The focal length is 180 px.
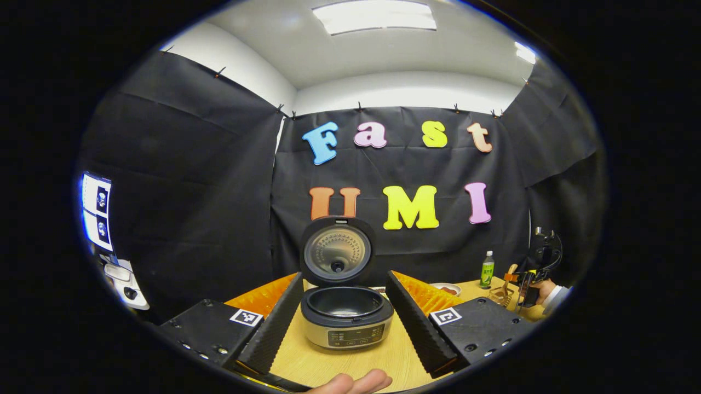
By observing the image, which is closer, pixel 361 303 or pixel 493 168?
pixel 361 303

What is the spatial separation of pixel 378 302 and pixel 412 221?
634 mm

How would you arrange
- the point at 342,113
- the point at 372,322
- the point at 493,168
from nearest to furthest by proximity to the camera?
the point at 372,322
the point at 493,168
the point at 342,113

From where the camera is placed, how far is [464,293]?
20.97 inches

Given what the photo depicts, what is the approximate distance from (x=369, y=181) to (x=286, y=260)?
730 millimetres

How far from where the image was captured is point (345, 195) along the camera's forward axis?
100.8 centimetres

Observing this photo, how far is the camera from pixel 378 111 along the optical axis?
3.685ft

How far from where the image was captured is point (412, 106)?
1129 millimetres

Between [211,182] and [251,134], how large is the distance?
43.5 cm

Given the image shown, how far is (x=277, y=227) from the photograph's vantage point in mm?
1002

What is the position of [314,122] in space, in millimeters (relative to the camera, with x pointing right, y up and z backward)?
(-270, 667, -1205)

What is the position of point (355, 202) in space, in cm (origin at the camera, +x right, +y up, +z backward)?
(3.6, -2.2, -98.7)

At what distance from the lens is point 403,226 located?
0.916m

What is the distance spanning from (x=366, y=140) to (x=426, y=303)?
43.77 inches

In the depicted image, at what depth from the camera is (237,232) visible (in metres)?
0.793

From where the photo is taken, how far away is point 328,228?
0.462 m

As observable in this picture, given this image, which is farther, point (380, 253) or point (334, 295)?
point (380, 253)

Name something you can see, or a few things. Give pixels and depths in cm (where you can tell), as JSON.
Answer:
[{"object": "rice cooker", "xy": [346, 323], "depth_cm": 26.9}, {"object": "holder", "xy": [501, 294]}]
